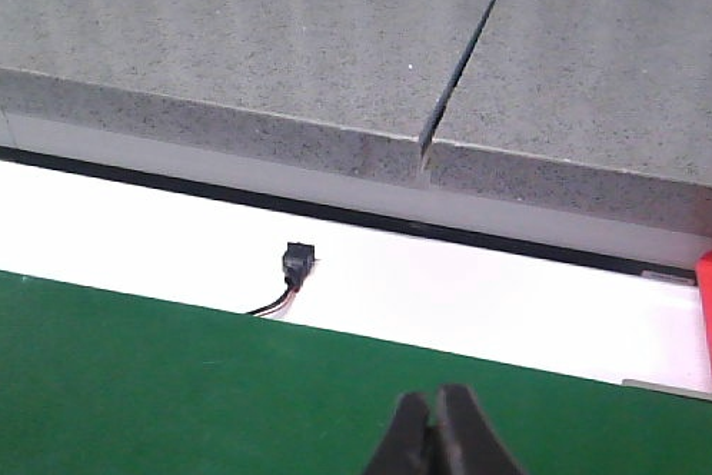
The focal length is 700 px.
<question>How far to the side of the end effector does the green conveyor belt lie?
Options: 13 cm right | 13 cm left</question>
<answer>13 cm left</answer>
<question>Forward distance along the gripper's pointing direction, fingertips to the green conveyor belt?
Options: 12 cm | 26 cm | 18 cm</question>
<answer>18 cm</answer>
